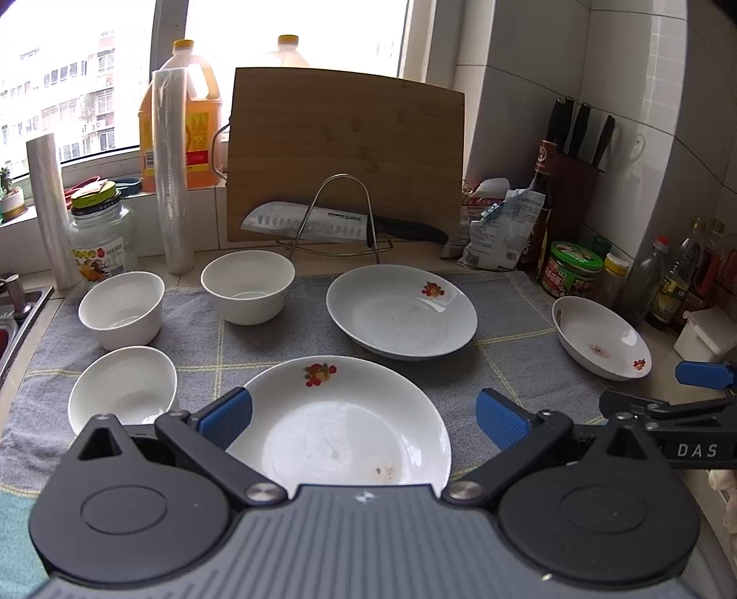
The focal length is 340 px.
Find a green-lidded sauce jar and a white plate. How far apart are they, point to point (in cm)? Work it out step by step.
Green-lidded sauce jar: at (571, 267), depth ≈ 49.0 cm
White plate: at (403, 313), depth ≈ 43.6 cm
Difference across the image ≈ 30.2 cm
Depth difference = 49.0 - 43.6 = 5.4 cm
Total distance = √(difference across the image² + depth difference²) = √(30.2² + 5.4²) = 30.7 cm
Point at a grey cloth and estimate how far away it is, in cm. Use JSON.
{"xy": [515, 354], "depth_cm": 40.0}
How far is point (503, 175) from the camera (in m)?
0.60
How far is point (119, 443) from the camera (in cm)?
6.5
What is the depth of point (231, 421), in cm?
11.8
